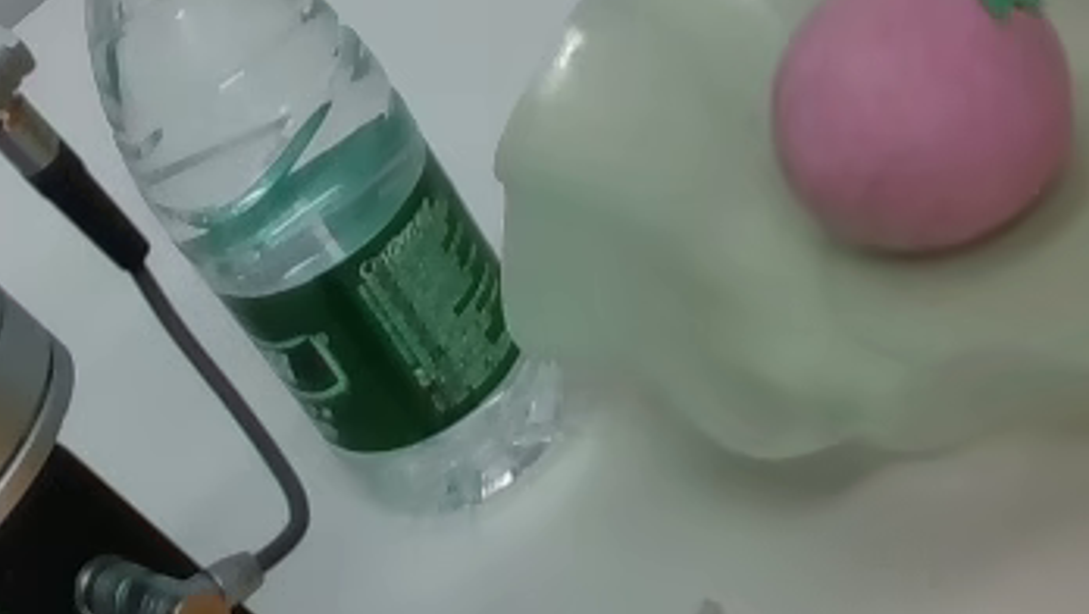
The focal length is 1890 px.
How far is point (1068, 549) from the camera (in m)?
0.36
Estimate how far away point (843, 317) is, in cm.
43.4
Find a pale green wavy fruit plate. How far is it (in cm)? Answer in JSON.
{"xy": [715, 242], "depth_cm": 46.0}
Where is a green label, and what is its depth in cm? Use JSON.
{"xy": [389, 324], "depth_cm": 41.6}
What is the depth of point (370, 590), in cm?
45.7
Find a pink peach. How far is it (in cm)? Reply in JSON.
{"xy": [924, 104], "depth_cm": 40.0}
